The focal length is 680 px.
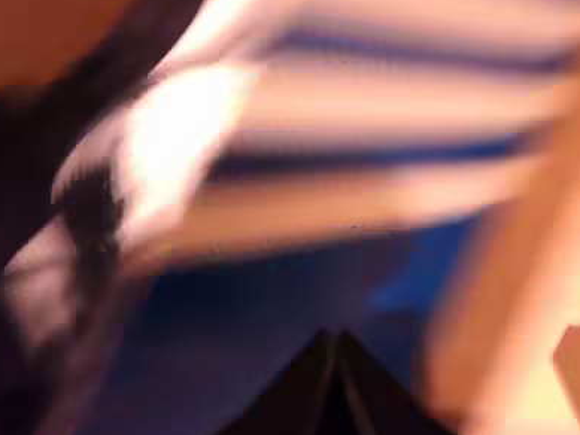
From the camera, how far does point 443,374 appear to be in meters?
0.206

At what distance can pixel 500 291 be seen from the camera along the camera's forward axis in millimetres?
204

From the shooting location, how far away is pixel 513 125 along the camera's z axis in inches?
8.20

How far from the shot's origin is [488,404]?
0.195 metres

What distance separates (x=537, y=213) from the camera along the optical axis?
20.4 cm

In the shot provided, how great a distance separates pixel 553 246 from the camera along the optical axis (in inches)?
7.79

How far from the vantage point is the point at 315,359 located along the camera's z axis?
11.5 cm

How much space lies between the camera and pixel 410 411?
96mm

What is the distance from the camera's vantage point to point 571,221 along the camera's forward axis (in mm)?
197
